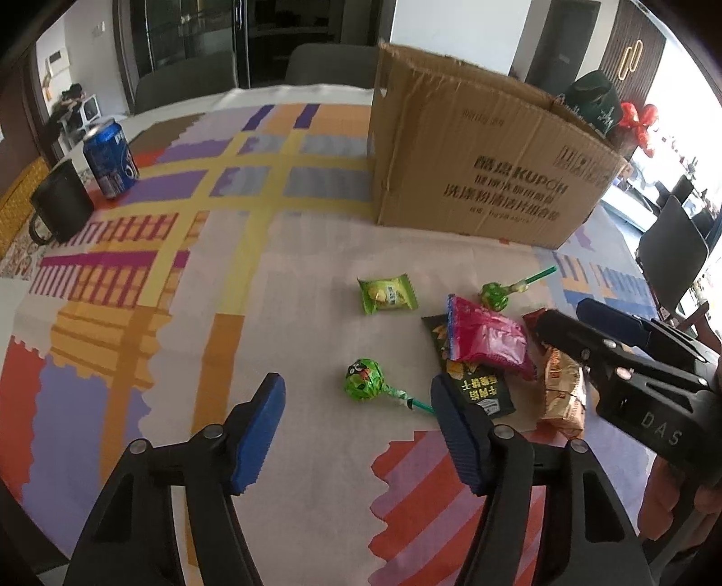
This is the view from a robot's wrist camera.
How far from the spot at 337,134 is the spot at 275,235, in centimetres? Roughly 21.9 cm.
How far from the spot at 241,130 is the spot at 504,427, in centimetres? Roughly 47.2 cm.
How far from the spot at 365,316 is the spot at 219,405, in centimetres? Roughly 12.0 cm.
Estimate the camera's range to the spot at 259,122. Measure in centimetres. About 36.0 cm from the camera.
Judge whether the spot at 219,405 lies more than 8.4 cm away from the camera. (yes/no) Yes
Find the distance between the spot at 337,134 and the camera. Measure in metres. It's about 0.343 m away.
